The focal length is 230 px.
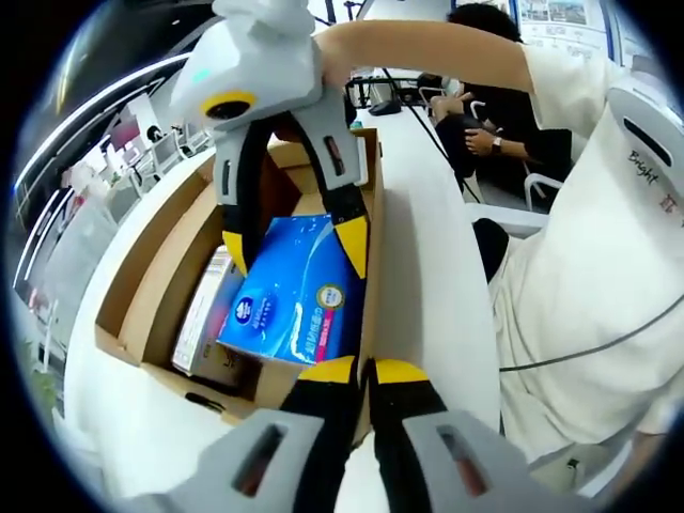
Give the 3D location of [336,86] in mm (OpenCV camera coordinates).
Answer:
(-14, -110, 110)

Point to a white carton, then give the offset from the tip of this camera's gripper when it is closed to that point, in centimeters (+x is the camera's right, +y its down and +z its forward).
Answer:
[203,310], offset (-12.0, -1.0, 2.0)

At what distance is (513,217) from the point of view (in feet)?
1.150

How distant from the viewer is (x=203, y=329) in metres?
0.137

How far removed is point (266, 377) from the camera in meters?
0.173

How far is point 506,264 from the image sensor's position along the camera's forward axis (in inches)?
11.53

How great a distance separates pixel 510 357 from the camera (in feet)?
0.657

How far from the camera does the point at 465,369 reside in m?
0.154

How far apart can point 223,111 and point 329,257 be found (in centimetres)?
12.3

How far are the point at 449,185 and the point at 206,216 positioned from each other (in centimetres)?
31.4

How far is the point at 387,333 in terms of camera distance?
18.5 cm

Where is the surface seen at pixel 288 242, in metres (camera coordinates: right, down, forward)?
(-0.059, -0.015, 0.183)

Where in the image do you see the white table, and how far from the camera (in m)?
(428, 278), 0.213 m

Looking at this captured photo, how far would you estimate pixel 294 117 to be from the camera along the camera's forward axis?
0.116 m

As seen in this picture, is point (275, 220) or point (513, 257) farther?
point (513, 257)

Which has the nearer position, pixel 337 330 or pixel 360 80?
pixel 337 330

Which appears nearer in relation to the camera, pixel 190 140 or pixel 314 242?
pixel 314 242

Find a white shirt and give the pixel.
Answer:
[599, 289]

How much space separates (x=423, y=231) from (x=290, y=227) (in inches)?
5.84

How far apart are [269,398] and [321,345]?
0.311 ft

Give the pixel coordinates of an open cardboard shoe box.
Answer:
(160, 279)

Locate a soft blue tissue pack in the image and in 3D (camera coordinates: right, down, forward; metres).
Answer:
[294,294], at (-0.044, 0.024, 0.151)
